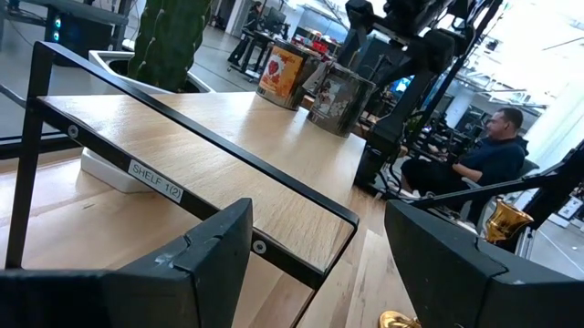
Question: How much farther forward along the gripper's pointing direction is the white label @ x=140, y=172 than the fingertips (millimetres)? Reply in plain English.
Answer: The white label @ x=140, y=172 lies ahead of the gripper tips, along the gripper axis, by 60 mm.

Question: What lateral correction lines the TCP up with the white label @ x=140, y=172 (millimetres)? Reply in plain English.
Answer: Relative to the jaws, the side-to-side position of the white label @ x=140, y=172 is 98 mm left.

